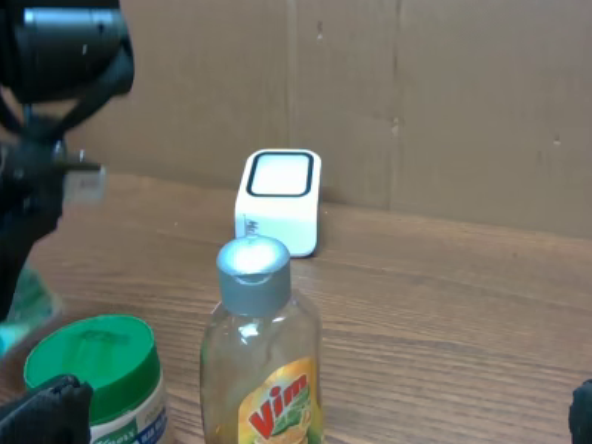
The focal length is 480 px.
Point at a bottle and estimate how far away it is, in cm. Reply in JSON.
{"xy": [262, 406], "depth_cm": 21.9}
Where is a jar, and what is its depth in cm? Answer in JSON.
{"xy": [101, 348], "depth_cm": 26.6}
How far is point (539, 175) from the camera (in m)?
0.574
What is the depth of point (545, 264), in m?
0.526
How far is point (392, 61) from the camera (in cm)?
58.1
